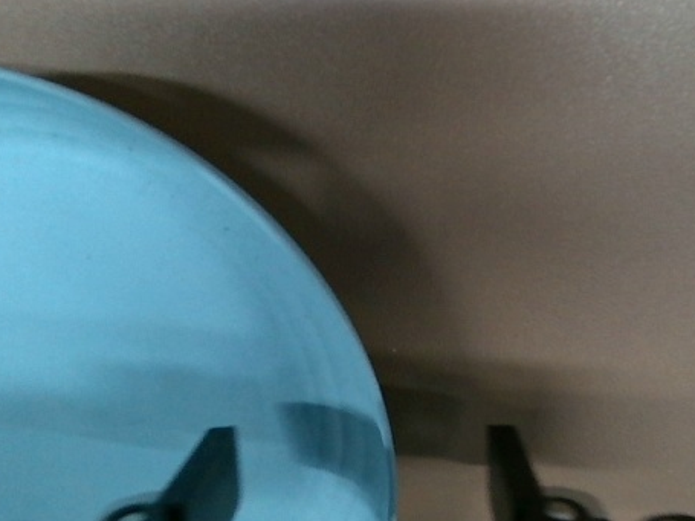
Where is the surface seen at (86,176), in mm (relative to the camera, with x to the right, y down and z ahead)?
(-65, -21, 153)

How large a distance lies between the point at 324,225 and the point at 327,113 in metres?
0.028

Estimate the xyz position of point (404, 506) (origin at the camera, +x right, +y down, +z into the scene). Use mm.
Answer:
(17, 73, 177)

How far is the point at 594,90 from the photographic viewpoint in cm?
12.4

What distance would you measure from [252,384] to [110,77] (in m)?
0.087

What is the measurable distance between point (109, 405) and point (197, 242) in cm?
6.2

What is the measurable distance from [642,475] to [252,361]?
4.38 inches

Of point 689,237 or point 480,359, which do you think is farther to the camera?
point 480,359

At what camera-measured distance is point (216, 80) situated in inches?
5.52

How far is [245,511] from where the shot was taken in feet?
0.603

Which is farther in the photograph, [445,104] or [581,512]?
[445,104]

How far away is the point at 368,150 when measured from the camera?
139mm

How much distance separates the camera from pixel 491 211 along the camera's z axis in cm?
13.9

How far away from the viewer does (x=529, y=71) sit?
4.92 inches

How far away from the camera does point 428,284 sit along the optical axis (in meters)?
0.149

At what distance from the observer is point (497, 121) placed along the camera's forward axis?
131mm

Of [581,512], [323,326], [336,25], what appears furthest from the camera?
[323,326]

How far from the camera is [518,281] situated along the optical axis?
0.144 meters

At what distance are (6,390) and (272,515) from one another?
0.284ft

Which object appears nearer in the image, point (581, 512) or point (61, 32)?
point (581, 512)

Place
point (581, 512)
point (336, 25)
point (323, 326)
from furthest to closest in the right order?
point (323, 326)
point (336, 25)
point (581, 512)

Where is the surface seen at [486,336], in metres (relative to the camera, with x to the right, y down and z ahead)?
(0.036, 0.020, 0.151)

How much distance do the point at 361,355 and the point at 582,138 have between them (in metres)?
0.075
